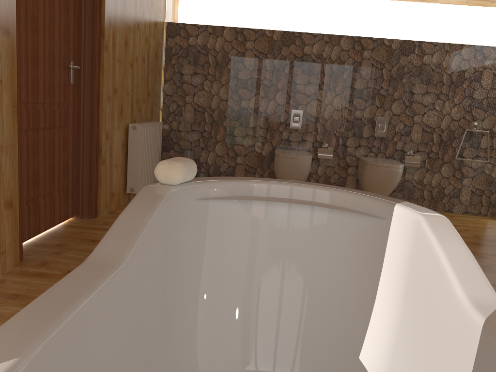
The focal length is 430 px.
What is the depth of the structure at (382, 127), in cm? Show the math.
Edge pixels: (382, 117), (380, 136)
Real size: about 20.4 cm
Apparent size = sqrt((382 - 380)^2 + (136 - 117)^2) = 19 px
Depth = focal length * real size / apparent size = 430 * 20.4 / 19 = 461.7 cm
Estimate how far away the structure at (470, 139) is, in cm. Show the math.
Edge pixels: (473, 122), (473, 160)
Real size: about 39.3 cm
Apparent size = 160 - 122 = 38 px
Depth = focal length * real size / apparent size = 430 * 39.3 / 38 = 444.7 cm
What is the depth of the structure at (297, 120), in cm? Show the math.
Edge pixels: (297, 109), (295, 129)
Real size: about 20.3 cm
Apparent size = sqrt((297 - 295)^2 + (129 - 109)^2) = 20 px
Depth = focal length * real size / apparent size = 430 * 20.3 / 20 = 436.4 cm
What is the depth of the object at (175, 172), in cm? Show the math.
Edge pixels: (154, 175), (196, 165)
Real size: about 13.3 cm
Apparent size = sqrt((196 - 154)^2 + (175 - 165)^2) = 43 px
Depth = focal length * real size / apparent size = 430 * 13.3 / 43 = 133.0 cm
